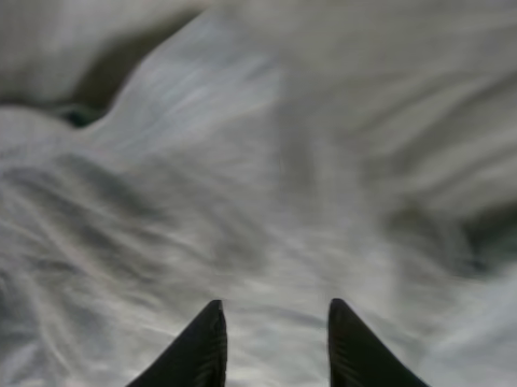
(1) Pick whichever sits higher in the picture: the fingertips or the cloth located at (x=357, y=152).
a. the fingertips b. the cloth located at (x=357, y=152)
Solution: b
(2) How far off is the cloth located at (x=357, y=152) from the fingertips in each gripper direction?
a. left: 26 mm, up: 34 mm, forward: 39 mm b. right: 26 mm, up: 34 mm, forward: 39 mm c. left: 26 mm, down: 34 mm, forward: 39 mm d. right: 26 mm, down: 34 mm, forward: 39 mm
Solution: b
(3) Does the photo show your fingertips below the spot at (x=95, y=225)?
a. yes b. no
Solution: a
